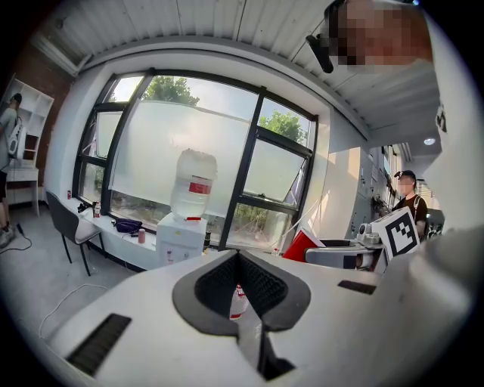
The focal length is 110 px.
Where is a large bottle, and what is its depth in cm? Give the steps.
Position in the image: (195, 167)
Endpoints: (175, 181), (210, 188)
Size in the image = √((210 − 175)² + (188 − 181)²) = 36 px
Physical size ≈ 21.9 cm
Distance = focal length × physical size / size in the image = 110 × 21.9 / 36 = 66.9 cm
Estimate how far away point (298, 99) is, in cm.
125.6
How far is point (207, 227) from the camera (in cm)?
133.5
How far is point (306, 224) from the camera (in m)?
1.285
